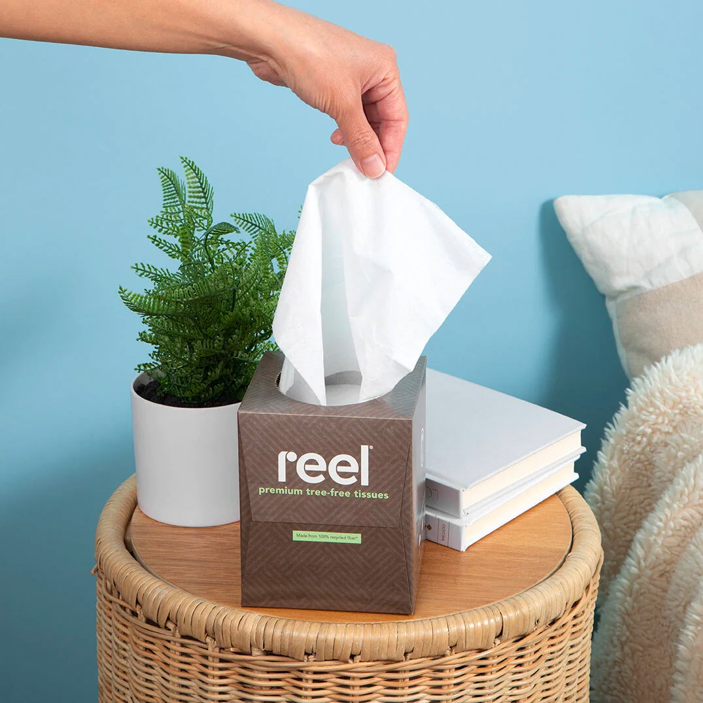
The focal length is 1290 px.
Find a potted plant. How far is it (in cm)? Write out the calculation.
Position in the image: (200, 348)
Opposite edges: (180, 522), (200, 171)
Span in the image = sqrt((200 - 180)^2 + (522 - 171)^2) = 352 px
True span: about 24.9 cm
Depth = focal length * true span / span in the image = 1290 * 24.9 / 352 = 91.3 cm
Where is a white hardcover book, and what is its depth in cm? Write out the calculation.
Position in the image: (487, 441)
Opposite edges: (425, 448), (580, 433)
Span in the image = sqrt((580 - 425)^2 + (448 - 433)^2) = 156 px
True span: about 11.7 cm
Depth = focal length * true span / span in the image = 1290 * 11.7 / 156 = 96.7 cm
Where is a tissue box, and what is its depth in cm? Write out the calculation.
Position in the image: (331, 497)
Opposite edges: (278, 354), (335, 609)
Span in the image = sqrt((335 - 278)^2 + (609 - 354)^2) = 261 px
True span: about 16.3 cm
Depth = focal length * true span / span in the image = 1290 * 16.3 / 261 = 80.6 cm
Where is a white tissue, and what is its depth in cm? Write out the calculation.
Position in the image: (366, 285)
Opposite edges: (316, 403), (409, 188)
Span in the image = sqrt((409 - 316)^2 + (403 - 188)^2) = 234 px
True span: about 14.9 cm
Depth = focal length * true span / span in the image = 1290 * 14.9 / 234 = 82.1 cm
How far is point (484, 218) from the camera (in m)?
1.253
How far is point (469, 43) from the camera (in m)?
1.197
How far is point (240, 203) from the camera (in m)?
1.203
